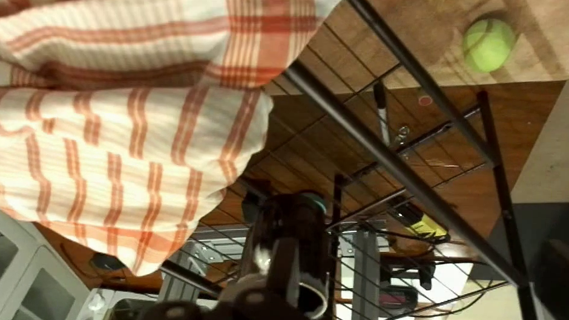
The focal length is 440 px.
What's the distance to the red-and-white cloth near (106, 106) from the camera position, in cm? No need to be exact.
Somewhere near 25cm.

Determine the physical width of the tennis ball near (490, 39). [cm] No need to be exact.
6cm, roughly.

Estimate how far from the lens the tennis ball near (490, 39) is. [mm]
It's 546mm away.

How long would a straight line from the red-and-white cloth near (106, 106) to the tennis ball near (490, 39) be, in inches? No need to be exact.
The distance is about 18in.

